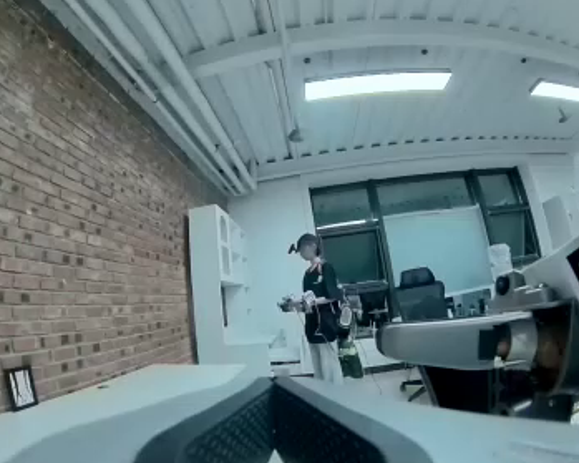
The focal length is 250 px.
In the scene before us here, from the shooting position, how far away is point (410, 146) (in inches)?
125.17

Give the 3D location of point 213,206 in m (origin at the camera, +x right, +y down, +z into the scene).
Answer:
(-0.648, -0.221, 2.092)

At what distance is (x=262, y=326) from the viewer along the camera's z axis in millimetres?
2836

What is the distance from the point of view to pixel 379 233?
3.417 m

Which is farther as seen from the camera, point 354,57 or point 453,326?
point 354,57

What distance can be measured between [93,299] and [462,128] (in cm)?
410.1

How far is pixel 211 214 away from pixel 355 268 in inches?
83.87

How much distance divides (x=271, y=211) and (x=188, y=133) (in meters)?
1.516

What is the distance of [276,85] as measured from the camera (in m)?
2.190

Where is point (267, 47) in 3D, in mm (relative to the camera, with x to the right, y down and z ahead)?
(-134, -1327, 1617)

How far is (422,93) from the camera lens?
2.366 m

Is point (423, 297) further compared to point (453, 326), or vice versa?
point (423, 297)

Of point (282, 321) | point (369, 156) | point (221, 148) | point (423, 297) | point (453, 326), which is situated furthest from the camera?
point (369, 156)

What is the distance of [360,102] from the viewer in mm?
2470

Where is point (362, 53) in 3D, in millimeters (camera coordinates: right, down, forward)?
(632, -1521, 1925)

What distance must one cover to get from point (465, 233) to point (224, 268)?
3290mm

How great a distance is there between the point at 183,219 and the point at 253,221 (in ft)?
4.148

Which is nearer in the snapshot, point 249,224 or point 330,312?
point 330,312

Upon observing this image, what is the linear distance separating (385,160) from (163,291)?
2.977 metres

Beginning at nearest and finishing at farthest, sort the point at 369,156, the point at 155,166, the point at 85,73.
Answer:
the point at 85,73
the point at 155,166
the point at 369,156

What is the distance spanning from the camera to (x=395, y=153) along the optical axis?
318.0 centimetres

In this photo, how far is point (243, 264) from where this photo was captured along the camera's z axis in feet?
8.754

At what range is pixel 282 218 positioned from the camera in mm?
3269
